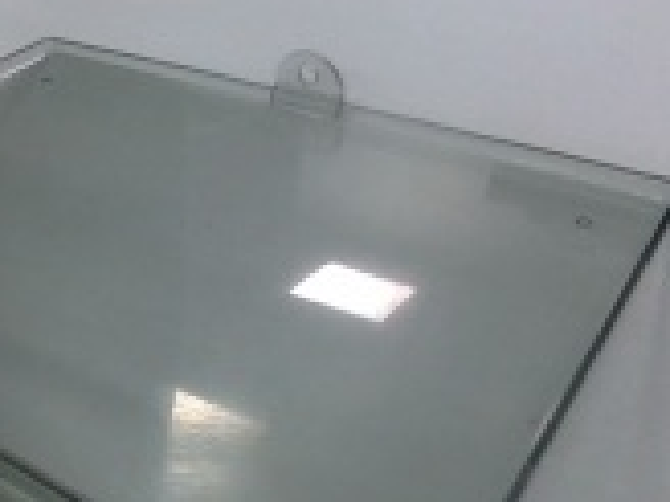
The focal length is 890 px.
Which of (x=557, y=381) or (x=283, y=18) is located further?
(x=283, y=18)

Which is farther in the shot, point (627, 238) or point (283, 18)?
point (283, 18)

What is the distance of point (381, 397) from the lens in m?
0.170

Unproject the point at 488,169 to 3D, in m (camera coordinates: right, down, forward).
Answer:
(0.034, -0.018, 0.202)

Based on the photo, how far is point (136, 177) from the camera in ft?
0.724

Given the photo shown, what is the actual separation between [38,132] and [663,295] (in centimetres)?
16.3

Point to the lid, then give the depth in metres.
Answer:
(210,320), 0.188 metres

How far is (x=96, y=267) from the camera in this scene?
0.203m

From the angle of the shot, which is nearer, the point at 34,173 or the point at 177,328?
the point at 177,328

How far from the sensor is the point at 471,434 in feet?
0.532

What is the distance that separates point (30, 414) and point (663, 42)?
0.168 m

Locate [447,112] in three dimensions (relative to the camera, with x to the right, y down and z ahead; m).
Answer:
(0.026, -0.033, 0.216)

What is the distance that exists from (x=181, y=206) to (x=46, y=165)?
0.045 meters

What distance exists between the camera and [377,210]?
0.200 m

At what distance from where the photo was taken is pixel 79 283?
0.658 feet

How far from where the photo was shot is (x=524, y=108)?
8.35 inches

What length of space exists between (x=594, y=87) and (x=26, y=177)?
14.3 centimetres

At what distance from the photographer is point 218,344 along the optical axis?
0.604 ft
